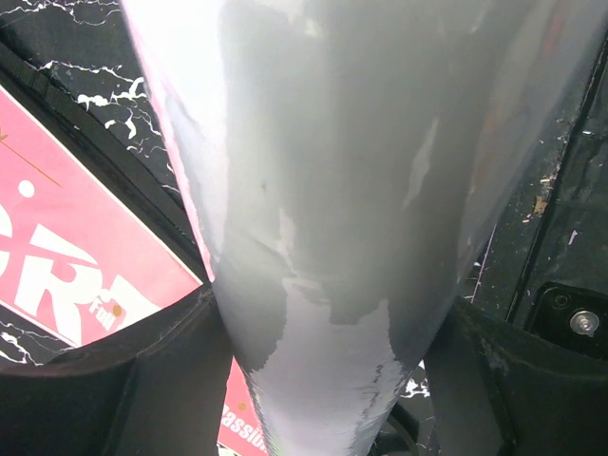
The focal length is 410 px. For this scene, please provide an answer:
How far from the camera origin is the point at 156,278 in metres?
0.38

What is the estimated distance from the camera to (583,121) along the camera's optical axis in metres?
0.27

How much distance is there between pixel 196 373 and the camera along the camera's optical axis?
0.10 metres

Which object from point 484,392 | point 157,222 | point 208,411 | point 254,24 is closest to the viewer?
point 254,24

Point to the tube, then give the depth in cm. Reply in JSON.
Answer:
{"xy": [347, 171], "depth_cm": 5.2}

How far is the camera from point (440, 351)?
0.363ft

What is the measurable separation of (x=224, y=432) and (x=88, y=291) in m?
0.19

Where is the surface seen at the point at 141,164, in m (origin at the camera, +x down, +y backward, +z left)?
(-0.054, -0.362, 0.138)

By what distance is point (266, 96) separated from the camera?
0.05 metres

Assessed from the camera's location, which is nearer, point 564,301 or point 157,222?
point 564,301

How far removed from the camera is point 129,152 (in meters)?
0.36

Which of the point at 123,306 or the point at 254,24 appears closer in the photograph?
the point at 254,24

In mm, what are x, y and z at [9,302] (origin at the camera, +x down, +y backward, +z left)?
(76, -436, 299)

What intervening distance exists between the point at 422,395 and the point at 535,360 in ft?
1.06

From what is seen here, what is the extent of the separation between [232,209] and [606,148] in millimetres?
304

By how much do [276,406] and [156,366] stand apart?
2.03 inches

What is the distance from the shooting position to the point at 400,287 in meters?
0.07

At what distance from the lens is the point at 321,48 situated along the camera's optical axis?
44 millimetres
